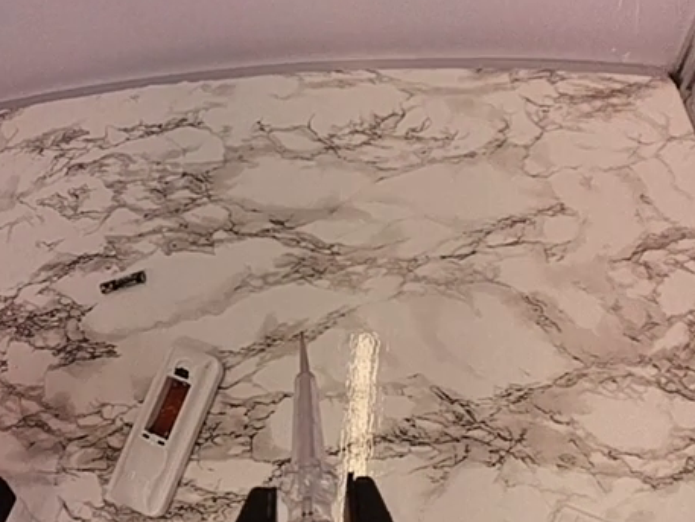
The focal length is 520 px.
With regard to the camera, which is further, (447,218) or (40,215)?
(40,215)

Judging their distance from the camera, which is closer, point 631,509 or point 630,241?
point 631,509

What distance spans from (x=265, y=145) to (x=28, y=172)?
0.29 m

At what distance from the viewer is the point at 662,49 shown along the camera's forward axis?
19.77 inches

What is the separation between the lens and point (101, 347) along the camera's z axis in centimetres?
41.1

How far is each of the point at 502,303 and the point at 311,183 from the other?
0.20m

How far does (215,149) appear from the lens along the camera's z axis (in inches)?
19.72

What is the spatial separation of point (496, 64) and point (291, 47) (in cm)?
22.7

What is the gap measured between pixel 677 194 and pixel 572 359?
20.6cm

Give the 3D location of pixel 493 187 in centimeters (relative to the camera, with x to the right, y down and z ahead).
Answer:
(13.1, -6.4, 45.3)

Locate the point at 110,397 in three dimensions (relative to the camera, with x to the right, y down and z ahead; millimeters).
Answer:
(-192, 114, 389)

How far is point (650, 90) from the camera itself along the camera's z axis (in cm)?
49.6

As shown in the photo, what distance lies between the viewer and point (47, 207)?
1.604 feet

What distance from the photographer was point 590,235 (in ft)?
1.39

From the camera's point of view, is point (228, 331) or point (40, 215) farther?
point (40, 215)

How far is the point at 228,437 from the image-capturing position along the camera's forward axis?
37.0 centimetres

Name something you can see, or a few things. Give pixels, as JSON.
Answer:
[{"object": "thin clear pen-like stick", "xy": [306, 442]}]

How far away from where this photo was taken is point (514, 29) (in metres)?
0.51
